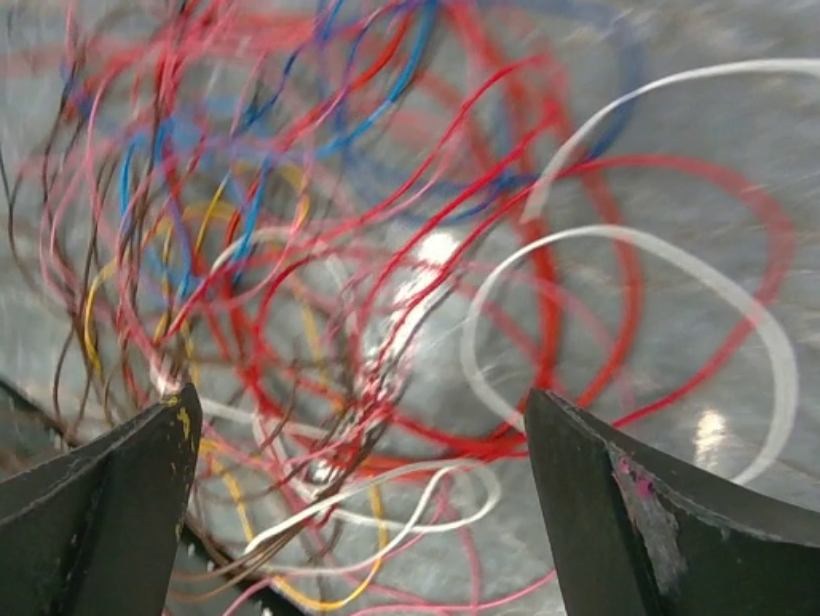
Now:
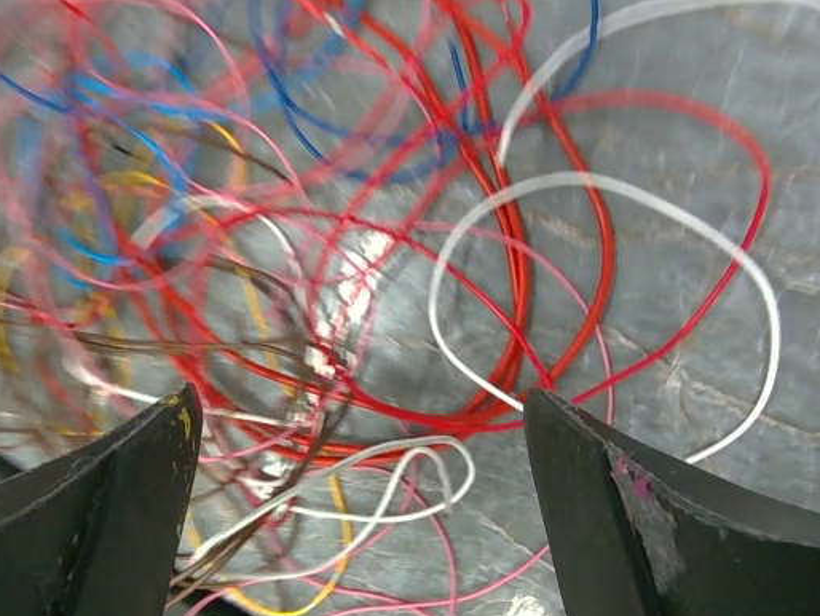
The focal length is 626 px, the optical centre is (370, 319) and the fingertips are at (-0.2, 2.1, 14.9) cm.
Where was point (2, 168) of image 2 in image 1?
[96, 195]
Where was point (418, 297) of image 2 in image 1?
[457, 329]
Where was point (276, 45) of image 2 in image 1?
[342, 97]
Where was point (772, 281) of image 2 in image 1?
[790, 335]
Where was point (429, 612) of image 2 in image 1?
[454, 614]
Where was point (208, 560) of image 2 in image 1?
[259, 552]
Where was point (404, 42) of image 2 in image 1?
[456, 98]
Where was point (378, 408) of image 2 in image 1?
[416, 428]
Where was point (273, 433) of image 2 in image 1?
[322, 443]
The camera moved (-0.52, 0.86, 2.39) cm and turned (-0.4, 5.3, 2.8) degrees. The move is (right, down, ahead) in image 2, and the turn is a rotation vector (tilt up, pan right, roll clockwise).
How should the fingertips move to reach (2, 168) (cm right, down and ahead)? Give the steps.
In image 1: (96, 195)
Lens distortion: small
Without the rotation = (96, 195) rotated by (0.4, -5.3, -2.8) degrees = (17, 200)
Parallax in y = 200 - 168 = 32 px
Pixels from centre = 200 - 319 = -119 px
Depth = (focal length * move down - pixels from centre * move ahead) / parallax = (626 * 0.86 - (-119) * 2.39) / 32 = (538.36 - (-284.41)) / 32 = 822.77 / 32 = 25.7 cm
Right of the camera ≈ -15.3 cm
Down from the camera ≈ -6.3 cm
From the fingertips = (right, down, depth) - fingertips = (-15.3, -6.3, 25.7) - (-0.2, 2.1, 14.9) = (-15.1, -8.4, 10.8) cm
Between the fingers? no
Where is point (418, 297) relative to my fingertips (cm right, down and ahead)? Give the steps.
In image 1: (457, 329)
Lens distortion: small
Without the rotation = (457, 329) rotated by (0.4, -5.3, -2.8) degrees = (399, 322)
Parallax in y = 322 - 297 = 25 px
Pixels from centre = 322 - 319 = 3 px
Depth = (focal length * move down - pixels from centre * move ahead) / parallax = (626 * 0.86 - 3 * 2.39) / 25 = (538.36 - 7.17) / 25 = 531.19 / 25 = 21.2 cm
Right of the camera = (x - centre x) * depth / focal length = (418 - 370) * 21.2 / 626 = 1.6 cm
Down from the camera = (y - centre y) * depth / focal length = (297 - 319) * 21.2 / 626 = -0.7 cm
From the fingertips = (right, down, depth) - fingertips = (1.6, -0.7, 21.2) - (-0.2, 2.1, 14.9) = (1.8, -2.8, 6.3) cm
Between the fingers? no
